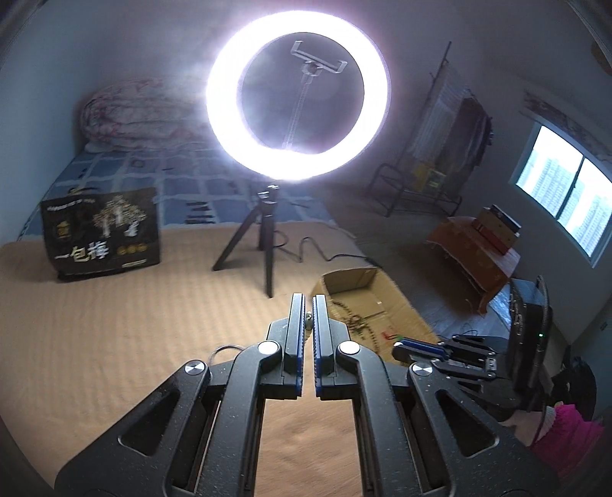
How much more distant than the spot at (321,135) is the spot at (460,313)? Answer in a sentence.
It's 31.5 inches deeper.
Let me know how far beyond the spot at (288,415) the spot at (455,69) sits along the viewing direction. Tell me briefly.
39.9 inches more distance.
Please tell me the depth of the spot at (269,427) as seen from the camera. Tell me briefly.
About 9.3 inches from the camera.
